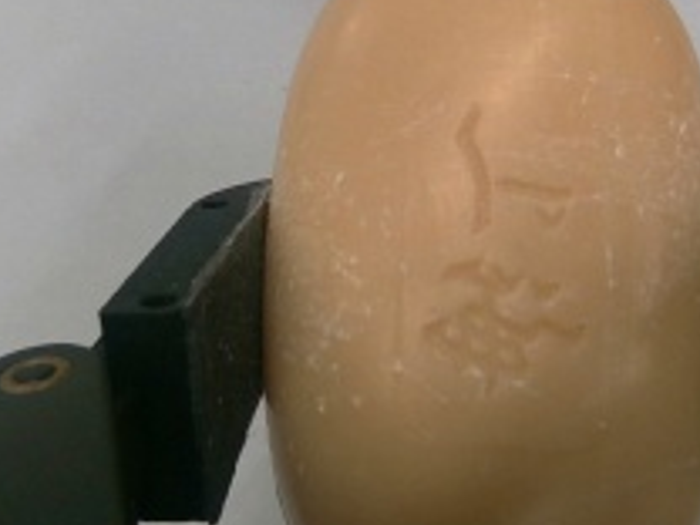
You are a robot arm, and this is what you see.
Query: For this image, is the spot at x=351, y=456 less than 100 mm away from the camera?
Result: Yes
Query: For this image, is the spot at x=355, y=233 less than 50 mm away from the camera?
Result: No
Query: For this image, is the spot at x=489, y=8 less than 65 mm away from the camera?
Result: No
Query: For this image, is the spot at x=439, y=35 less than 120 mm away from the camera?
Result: Yes
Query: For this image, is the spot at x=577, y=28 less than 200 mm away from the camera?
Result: Yes
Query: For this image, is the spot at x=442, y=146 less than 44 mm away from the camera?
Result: No
